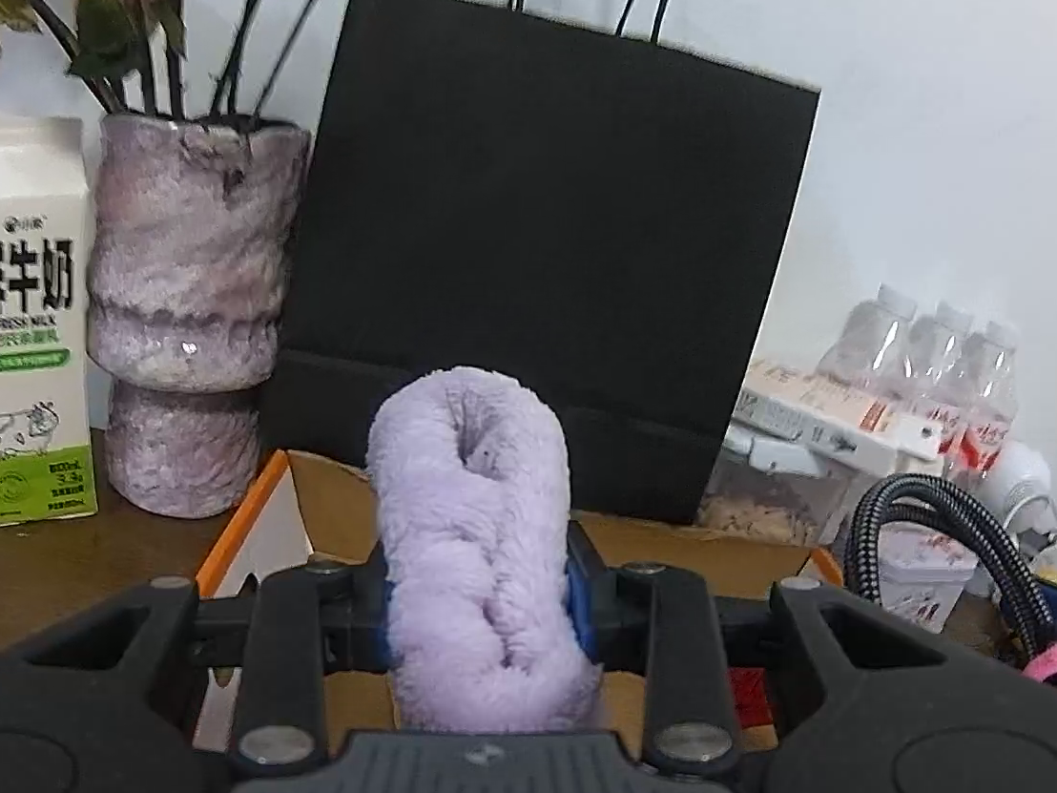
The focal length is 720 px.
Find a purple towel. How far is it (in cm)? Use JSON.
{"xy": [445, 515], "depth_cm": 12.2}
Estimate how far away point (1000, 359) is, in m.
0.482
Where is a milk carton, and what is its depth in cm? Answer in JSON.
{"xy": [26, 183], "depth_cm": 31.0}
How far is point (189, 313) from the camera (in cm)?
35.8
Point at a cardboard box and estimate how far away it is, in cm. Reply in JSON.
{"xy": [307, 502], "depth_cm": 39.6}
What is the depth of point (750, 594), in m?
0.411
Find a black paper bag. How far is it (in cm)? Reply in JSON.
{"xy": [556, 205], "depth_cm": 36.0}
